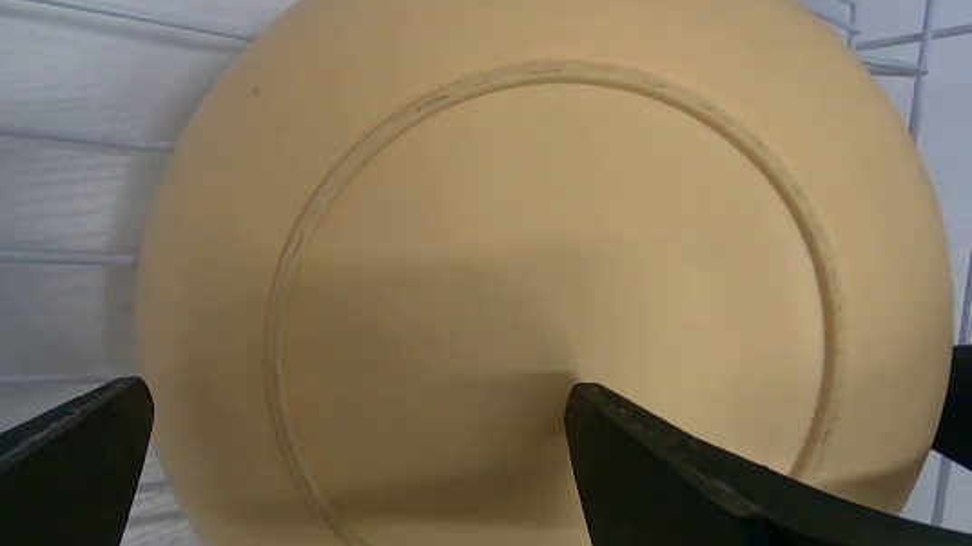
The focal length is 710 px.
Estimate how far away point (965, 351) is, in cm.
16.8
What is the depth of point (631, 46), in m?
0.15
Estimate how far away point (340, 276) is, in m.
0.14
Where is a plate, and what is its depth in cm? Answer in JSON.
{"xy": [530, 160], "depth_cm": 14.1}
